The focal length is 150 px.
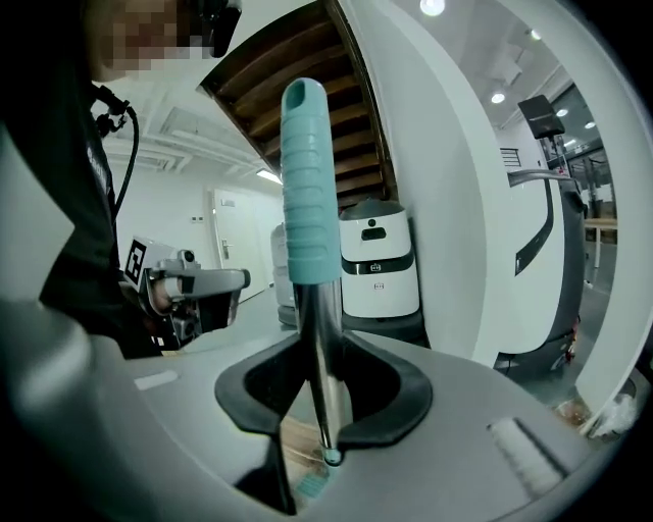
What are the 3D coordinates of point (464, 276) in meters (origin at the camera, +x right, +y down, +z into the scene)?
(0.427, 0.068, 0.381)

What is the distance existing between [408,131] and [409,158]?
205 millimetres

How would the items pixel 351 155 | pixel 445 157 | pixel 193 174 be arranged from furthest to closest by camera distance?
pixel 193 174 → pixel 351 155 → pixel 445 157

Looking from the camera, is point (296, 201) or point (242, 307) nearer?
point (296, 201)

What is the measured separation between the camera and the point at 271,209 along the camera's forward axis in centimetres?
343.1

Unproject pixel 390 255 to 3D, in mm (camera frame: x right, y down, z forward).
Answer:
(423, 4, 981)

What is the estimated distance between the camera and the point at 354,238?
1.057m

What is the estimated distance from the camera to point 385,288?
0.998 meters

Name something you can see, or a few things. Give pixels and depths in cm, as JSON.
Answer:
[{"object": "ribbed teal grip", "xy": [310, 194], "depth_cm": 7.4}, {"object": "shiny metal pole", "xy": [324, 368], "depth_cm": 8.2}]

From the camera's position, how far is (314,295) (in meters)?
0.080

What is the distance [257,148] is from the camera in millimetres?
1392

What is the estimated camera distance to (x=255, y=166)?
7.529 ft

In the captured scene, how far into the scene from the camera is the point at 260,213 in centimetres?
309.4

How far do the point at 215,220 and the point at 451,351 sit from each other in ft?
9.754

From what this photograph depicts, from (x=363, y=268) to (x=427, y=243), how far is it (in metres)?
0.440

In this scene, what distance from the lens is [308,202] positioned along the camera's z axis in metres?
0.074

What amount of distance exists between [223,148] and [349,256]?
2.173 meters

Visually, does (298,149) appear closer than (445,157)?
Yes
